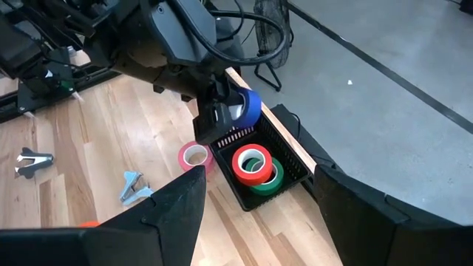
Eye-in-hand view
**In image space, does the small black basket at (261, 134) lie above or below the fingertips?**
The small black basket at (261, 134) appears above the fingertips in the image.

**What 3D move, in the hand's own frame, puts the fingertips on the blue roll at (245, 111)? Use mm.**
It's 3mm to the left, 38mm down and 242mm forward.

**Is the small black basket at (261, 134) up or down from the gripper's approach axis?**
Move the gripper down.

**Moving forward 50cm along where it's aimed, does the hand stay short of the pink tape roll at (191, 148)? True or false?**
false

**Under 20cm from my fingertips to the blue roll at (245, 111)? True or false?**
false

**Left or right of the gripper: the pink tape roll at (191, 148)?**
Should be left.

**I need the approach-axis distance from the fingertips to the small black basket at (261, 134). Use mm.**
Something like 320mm.

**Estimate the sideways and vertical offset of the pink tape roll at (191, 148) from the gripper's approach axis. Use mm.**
You'd move 100mm to the left and 123mm down.

